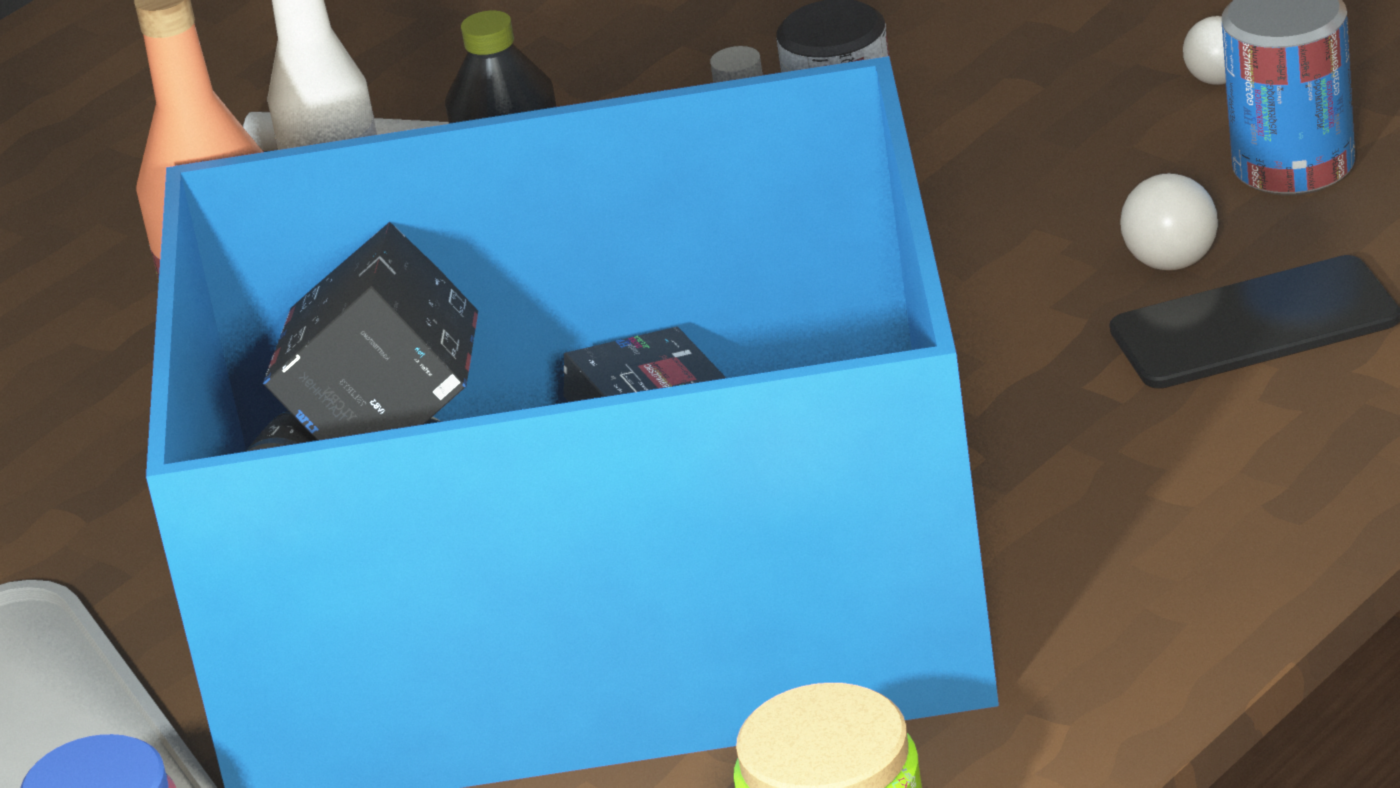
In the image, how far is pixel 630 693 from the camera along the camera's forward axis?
2.177m

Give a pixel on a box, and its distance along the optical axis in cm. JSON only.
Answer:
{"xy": [374, 343], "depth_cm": 218.8}

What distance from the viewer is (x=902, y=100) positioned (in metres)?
2.723

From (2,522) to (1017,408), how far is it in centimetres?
58.9

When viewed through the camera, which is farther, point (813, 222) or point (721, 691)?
point (813, 222)

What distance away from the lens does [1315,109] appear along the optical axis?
2531 mm

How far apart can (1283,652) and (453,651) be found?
0.429 meters

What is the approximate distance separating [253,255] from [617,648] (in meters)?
0.351

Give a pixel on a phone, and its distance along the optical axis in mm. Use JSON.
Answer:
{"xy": [1254, 321], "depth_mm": 2445}

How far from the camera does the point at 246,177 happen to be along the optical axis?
91.73 inches

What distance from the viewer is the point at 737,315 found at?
240.2 centimetres

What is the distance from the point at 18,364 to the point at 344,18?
431 mm

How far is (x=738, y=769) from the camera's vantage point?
6.752 feet

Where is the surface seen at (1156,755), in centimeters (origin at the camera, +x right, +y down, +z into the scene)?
(23.0, 18.2, 214.8)

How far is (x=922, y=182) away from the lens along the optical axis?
8.651 feet

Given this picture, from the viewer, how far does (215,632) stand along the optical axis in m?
2.137

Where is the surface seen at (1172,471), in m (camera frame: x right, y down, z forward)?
(0.260, 0.043, 2.349)

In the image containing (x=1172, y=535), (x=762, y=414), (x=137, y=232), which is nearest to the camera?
(x=762, y=414)
